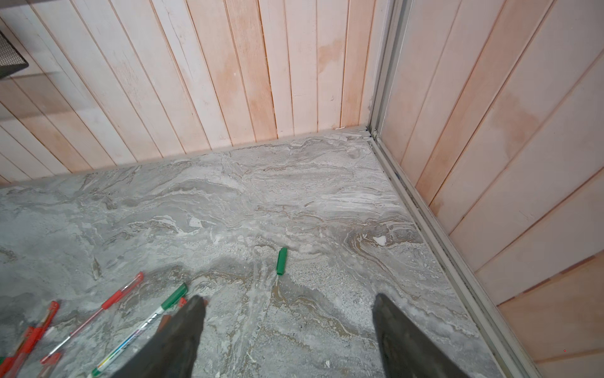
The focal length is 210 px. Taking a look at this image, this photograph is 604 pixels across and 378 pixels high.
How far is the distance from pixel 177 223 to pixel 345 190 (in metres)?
0.37

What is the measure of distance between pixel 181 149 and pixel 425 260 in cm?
64.3

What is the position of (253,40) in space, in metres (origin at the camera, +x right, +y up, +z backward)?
(-0.080, 0.297, -0.460)

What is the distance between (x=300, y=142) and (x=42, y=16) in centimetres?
57.9

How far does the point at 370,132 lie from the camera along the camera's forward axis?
583 millimetres

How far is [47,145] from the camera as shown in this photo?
585mm

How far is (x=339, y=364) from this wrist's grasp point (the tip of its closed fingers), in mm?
247

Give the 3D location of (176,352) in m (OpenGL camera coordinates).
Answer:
(-0.034, -0.047, -0.064)

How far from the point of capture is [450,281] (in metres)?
0.33

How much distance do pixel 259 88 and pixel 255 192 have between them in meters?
0.24

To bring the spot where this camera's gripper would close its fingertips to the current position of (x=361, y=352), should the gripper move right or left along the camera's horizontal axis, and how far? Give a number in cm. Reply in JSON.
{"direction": "right", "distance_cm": 9.4}

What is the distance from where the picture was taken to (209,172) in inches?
21.44

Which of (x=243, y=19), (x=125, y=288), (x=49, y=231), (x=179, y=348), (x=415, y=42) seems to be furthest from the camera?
(x=49, y=231)

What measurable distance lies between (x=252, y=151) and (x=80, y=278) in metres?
0.42

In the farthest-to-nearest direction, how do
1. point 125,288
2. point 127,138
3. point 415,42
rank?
point 127,138 → point 415,42 → point 125,288

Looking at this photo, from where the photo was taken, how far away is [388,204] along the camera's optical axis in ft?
1.37

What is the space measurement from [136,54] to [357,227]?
58.2 cm

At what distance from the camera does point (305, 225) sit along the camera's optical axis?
410 millimetres

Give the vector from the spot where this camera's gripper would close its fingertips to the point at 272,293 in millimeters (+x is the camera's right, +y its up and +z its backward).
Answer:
(-28, -108, -240)

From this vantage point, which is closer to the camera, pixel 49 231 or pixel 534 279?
pixel 534 279

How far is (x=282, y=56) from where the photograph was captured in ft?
1.58

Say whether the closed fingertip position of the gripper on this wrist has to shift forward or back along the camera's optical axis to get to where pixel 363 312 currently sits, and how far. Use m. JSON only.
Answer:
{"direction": "forward", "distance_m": 0.209}

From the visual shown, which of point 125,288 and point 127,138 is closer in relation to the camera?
point 125,288

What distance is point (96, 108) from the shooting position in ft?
1.74

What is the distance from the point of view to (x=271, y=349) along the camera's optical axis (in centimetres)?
28.8

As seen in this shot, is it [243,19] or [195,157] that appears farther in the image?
[195,157]

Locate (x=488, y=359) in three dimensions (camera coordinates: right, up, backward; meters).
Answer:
(0.240, -0.195, -0.254)
